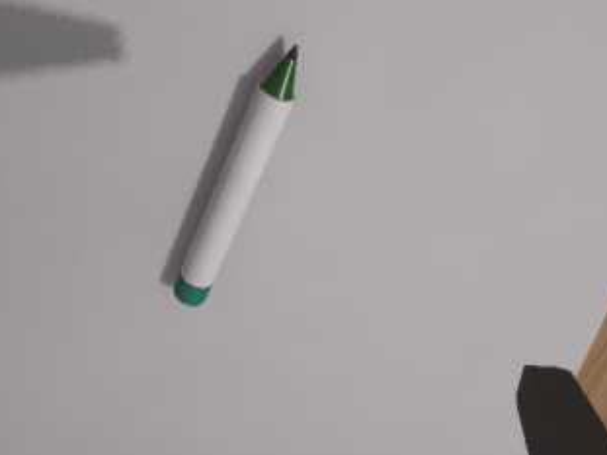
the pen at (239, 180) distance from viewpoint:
21.5 cm.
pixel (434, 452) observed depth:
30.4 cm.
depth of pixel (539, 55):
20.7 cm.
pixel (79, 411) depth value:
28.4 cm.
